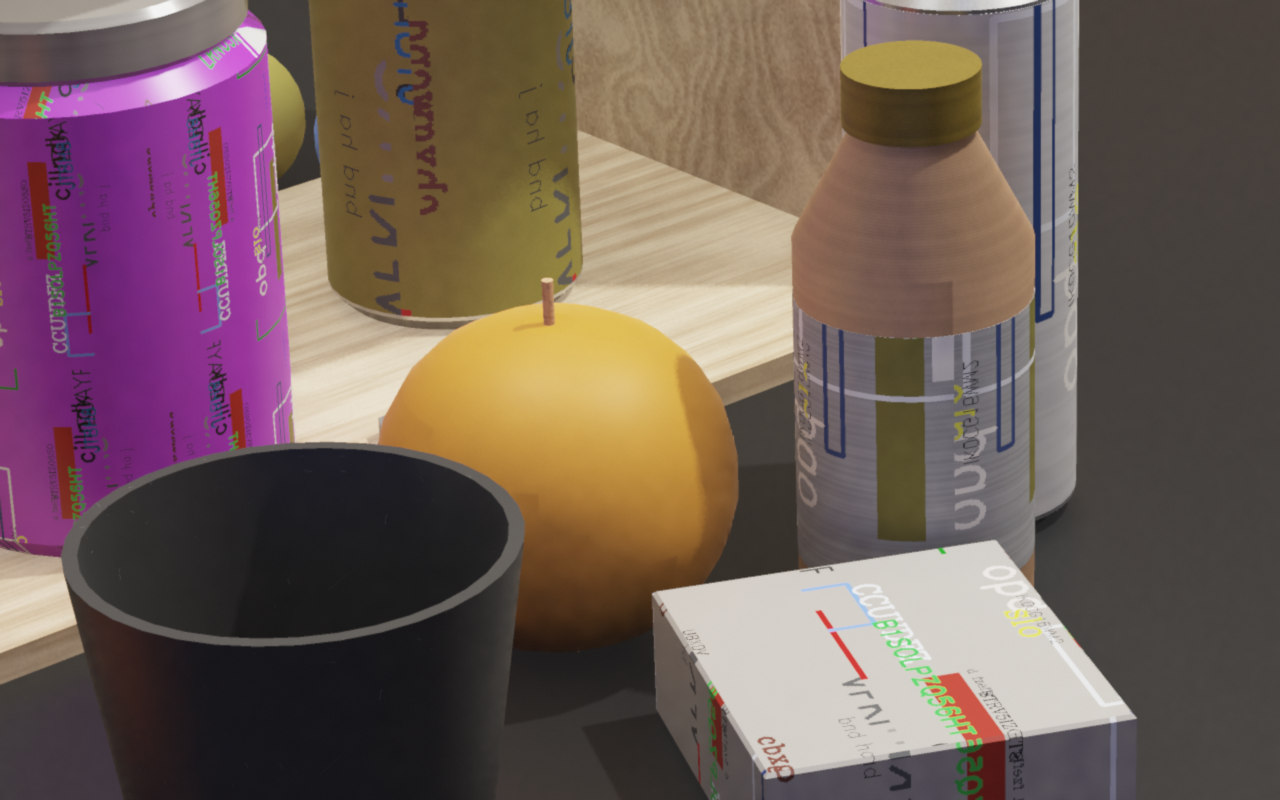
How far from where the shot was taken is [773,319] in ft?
3.67

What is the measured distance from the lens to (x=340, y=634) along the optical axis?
2.588 feet

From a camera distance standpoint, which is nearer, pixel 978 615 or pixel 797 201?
pixel 978 615

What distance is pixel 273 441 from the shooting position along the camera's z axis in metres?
1.02

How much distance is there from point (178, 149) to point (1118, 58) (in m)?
0.42

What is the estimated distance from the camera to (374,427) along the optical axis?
1067 mm

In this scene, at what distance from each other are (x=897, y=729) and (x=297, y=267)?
33.5cm

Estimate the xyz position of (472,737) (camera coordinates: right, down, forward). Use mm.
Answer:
(-31, 63, 819)

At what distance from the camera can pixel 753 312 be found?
44.21 inches

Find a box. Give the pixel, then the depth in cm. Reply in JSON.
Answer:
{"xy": [888, 686], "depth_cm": 89.1}

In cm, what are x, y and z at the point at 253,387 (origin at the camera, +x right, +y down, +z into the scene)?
(-8.8, -0.3, 100.7)

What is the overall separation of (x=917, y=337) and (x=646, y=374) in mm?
59

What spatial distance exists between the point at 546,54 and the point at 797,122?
9.6cm

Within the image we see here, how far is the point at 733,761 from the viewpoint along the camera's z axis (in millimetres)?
883

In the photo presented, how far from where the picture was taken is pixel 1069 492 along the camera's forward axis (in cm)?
102.4

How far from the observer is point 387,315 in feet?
3.67

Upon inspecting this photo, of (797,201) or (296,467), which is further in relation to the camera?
(797,201)

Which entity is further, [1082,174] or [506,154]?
[1082,174]
